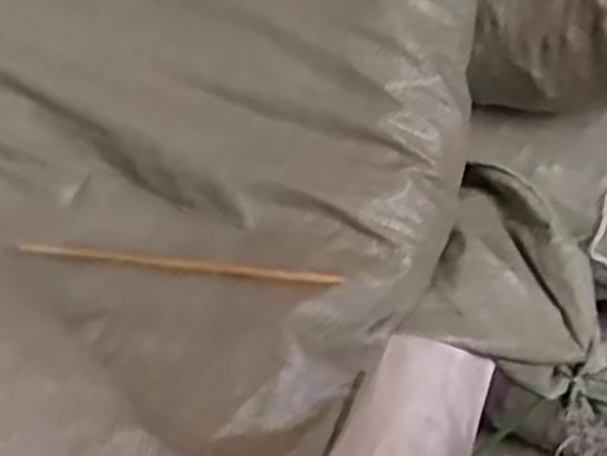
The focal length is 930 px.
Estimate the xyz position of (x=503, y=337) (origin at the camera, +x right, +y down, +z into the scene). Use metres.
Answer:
(0.136, 0.074, 0.631)

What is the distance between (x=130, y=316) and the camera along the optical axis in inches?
22.13

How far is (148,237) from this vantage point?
620mm

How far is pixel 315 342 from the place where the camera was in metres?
0.55

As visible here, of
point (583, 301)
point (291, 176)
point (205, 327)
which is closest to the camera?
point (205, 327)

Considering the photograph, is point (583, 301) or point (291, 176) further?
point (583, 301)

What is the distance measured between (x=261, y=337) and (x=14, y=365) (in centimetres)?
14.6

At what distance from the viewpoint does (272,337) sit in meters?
0.54

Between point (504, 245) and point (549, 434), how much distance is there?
30.3 centimetres

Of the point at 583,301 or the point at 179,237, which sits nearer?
the point at 179,237

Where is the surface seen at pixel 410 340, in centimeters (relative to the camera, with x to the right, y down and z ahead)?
(7.0, 7.3, 60.4)

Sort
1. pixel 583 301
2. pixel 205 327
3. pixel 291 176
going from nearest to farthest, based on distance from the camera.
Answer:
pixel 205 327
pixel 291 176
pixel 583 301

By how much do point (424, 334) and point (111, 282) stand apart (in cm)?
20.7

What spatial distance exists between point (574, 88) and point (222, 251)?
0.30 metres

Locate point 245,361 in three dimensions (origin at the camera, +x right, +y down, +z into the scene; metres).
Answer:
(-0.033, 0.077, 0.534)

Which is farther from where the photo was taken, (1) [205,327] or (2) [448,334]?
(2) [448,334]

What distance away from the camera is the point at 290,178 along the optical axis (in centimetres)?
61.2

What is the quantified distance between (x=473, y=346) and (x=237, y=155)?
203 millimetres

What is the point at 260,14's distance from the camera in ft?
2.11

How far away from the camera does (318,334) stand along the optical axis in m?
0.55

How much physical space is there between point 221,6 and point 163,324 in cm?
23.7

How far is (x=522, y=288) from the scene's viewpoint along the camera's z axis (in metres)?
0.66

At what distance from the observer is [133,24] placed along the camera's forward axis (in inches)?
26.05
